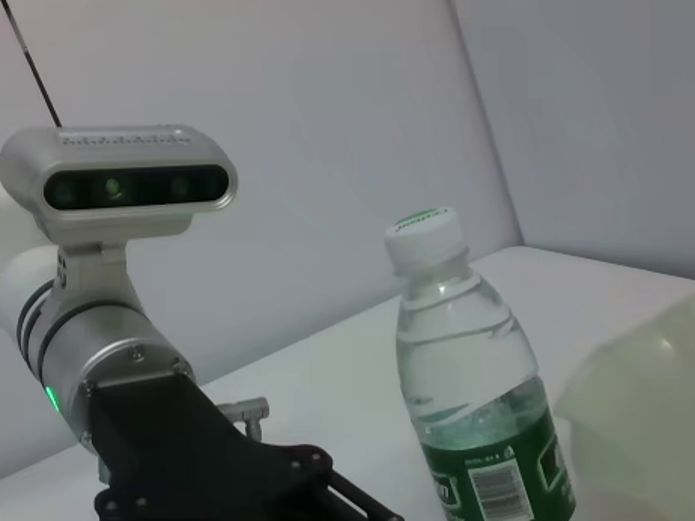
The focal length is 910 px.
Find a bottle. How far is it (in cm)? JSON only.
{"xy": [482, 407], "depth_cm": 38.5}
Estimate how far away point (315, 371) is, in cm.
77.6
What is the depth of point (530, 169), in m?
0.81
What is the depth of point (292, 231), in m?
0.85
